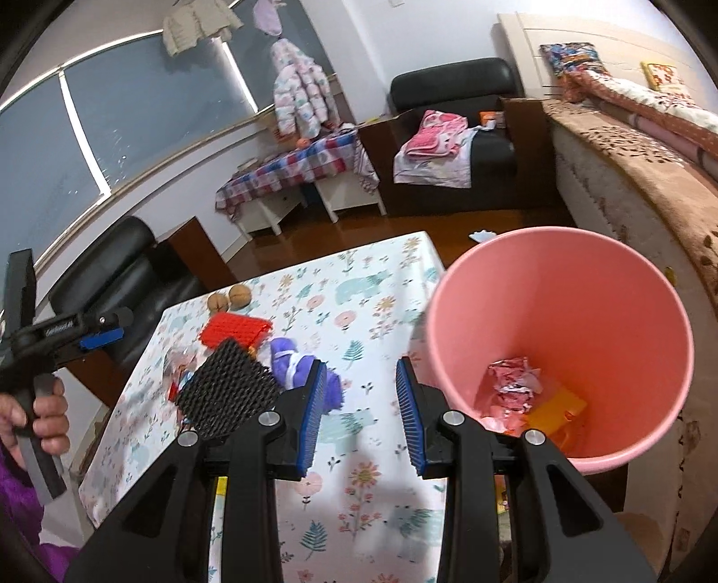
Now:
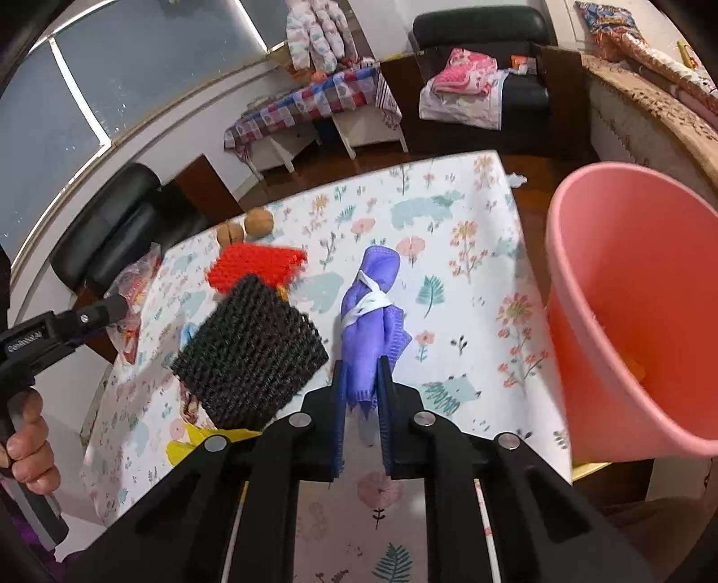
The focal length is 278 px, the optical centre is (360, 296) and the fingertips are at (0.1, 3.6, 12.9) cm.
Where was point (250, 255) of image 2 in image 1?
[231, 322]
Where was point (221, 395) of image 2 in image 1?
[208, 420]
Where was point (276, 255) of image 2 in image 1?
[251, 323]
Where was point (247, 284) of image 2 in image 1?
[228, 344]
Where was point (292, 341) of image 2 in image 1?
[257, 385]
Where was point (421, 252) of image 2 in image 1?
[352, 322]
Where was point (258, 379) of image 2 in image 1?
[233, 410]
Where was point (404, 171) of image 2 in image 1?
[350, 255]
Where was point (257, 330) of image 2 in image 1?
[234, 377]
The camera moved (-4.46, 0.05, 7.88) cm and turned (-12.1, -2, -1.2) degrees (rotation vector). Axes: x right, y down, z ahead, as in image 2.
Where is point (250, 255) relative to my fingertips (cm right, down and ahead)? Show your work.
In image 1: (231, 322)
Lens distortion: small
Without the rotation = (231, 322) rotated by (12.1, 2, 1.2) degrees = (242, 261)
Parallax in x = 242 - 250 = -8 px, too small to triangulate
Depth by eye ≈ 23.6 cm
Right of the camera ≈ -10.0 cm
Down from the camera ≈ -3.7 cm
Offset = (right, down, depth) - fingertips = (-10.0, -3.7, 23.6) - (0.1, 3.6, 12.9) = (-10.1, -7.3, 10.7) cm
Is that point where the fingertips would close? no
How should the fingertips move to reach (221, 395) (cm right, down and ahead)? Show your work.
In image 1: (208, 420)
Lens distortion: too large to triangulate
Depth by eye ≈ 15.6 cm
Right of the camera ≈ -9.0 cm
Down from the camera ≈ 6.5 cm
Offset = (right, down, depth) - fingertips = (-9.0, 6.5, 15.6) - (0.1, 3.6, 12.9) = (-9.1, 2.9, 2.7) cm
Is that point where the fingertips would close? no
